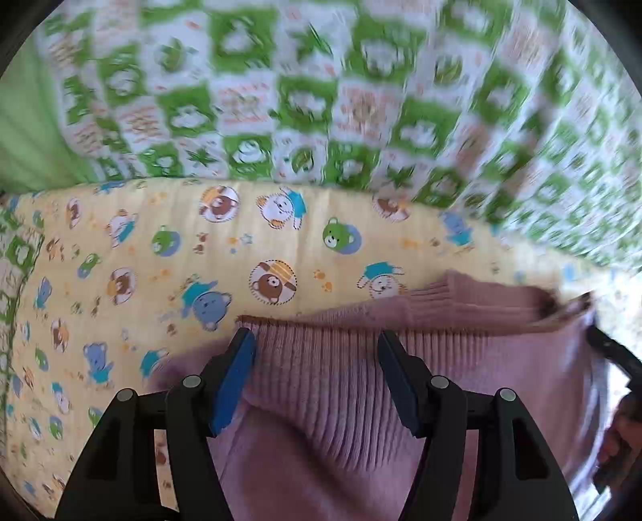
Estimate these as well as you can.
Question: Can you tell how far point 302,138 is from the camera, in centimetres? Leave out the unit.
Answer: 16.4

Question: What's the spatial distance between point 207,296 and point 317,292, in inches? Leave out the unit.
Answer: 2.9

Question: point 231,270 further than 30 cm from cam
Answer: no

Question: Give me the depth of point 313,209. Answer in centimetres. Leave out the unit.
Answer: 18.9

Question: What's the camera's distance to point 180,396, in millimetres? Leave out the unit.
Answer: 64

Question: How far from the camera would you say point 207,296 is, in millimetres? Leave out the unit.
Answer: 151

